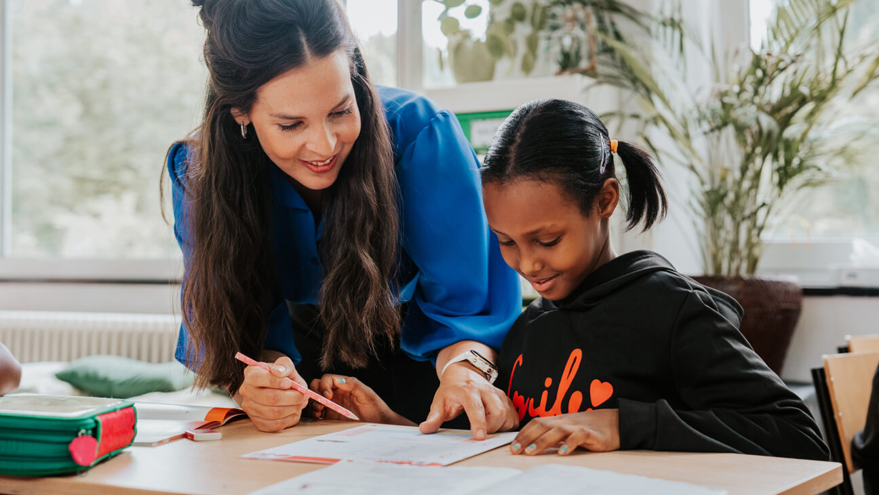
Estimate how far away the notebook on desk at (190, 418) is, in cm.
105.0
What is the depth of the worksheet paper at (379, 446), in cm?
86.8
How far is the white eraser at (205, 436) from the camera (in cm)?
94.7
